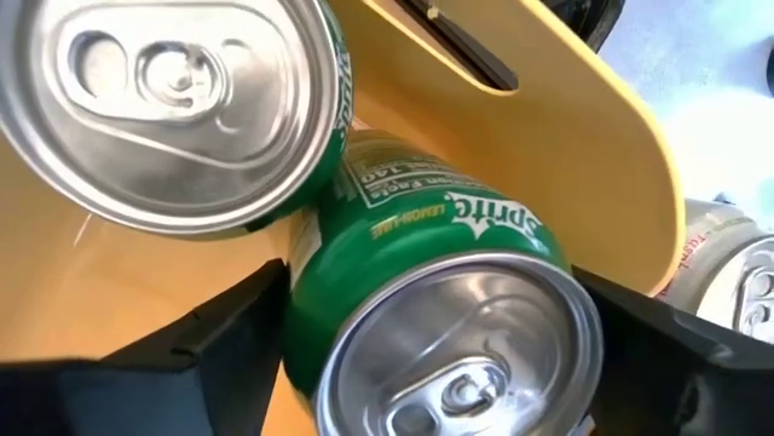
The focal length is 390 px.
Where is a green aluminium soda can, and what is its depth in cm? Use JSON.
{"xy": [423, 259], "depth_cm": 7.0}
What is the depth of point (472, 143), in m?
0.165
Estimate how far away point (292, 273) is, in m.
0.090
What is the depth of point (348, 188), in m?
0.090
